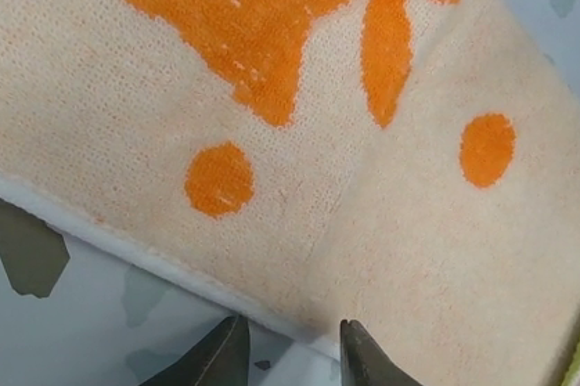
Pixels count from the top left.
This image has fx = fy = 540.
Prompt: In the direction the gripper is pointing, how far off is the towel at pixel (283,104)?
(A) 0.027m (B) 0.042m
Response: B

